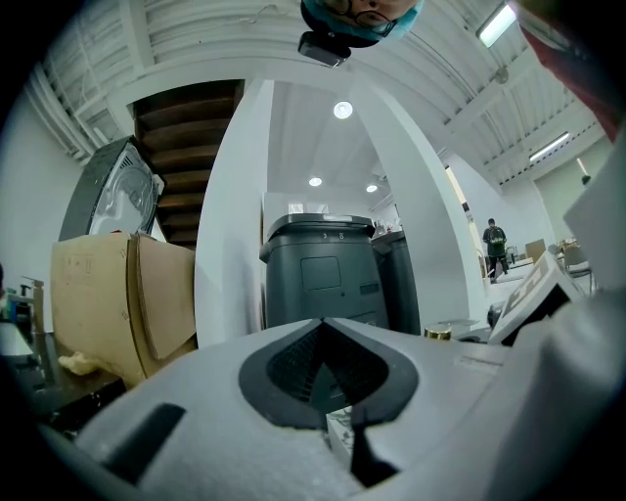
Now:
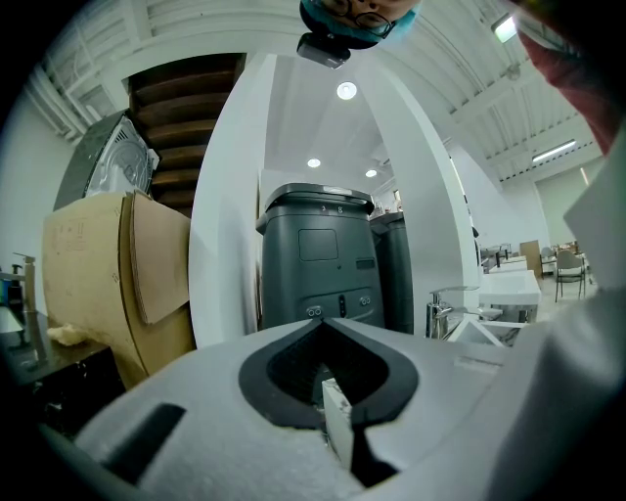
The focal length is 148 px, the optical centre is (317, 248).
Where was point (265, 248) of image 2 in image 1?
[269, 278]
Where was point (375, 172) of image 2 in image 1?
[375, 187]
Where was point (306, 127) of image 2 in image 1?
[306, 148]
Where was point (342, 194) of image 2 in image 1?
[343, 220]
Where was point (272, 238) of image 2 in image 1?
[275, 268]
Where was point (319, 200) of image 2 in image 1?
[320, 227]
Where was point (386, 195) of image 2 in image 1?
[388, 209]
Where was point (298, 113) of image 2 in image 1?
[298, 135]
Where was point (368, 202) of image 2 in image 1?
[368, 225]
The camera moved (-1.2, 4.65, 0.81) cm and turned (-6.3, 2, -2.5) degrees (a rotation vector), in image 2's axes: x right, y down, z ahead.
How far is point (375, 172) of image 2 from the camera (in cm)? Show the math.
Same point in image 1: (375, 187)
Lens distortion: too large to triangulate
Depth ≈ 541.1 cm
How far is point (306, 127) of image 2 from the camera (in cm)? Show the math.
Same point in image 1: (306, 148)
Lens distortion: too large to triangulate
Depth ≈ 364.8 cm
